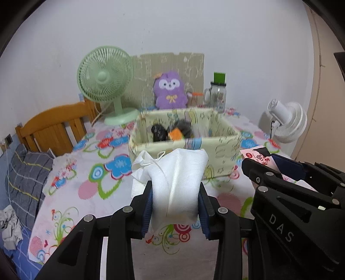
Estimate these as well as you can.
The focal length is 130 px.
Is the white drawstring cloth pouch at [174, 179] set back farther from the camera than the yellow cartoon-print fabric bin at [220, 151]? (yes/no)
No.
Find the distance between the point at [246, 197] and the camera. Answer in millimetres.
219
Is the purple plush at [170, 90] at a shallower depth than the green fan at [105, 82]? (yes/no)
No.
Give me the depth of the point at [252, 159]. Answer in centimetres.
13.0
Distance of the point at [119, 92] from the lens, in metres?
0.423
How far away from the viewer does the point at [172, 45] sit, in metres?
0.487
